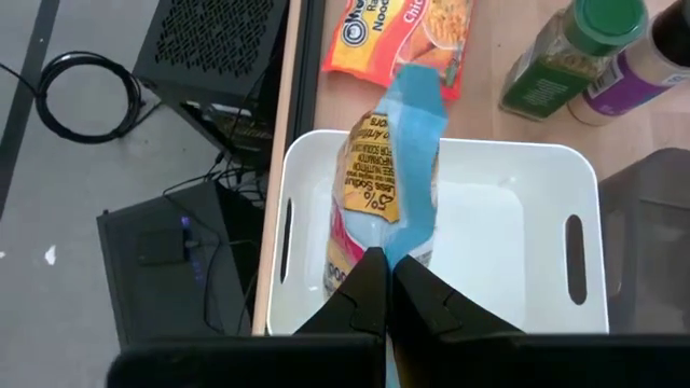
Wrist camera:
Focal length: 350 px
Range to the white bin at (x=518, y=243)?
Answer:
278 mm
How far is the spot at pixel (x=118, y=196) from the white bin at (x=518, y=243)?
Answer:
1216 mm
What's the range from the camera to the spot at pixel (x=618, y=64)?
Answer:
246 mm
please estimate depth for the spot at pixel (x=118, y=196)
Answer:
1118 mm
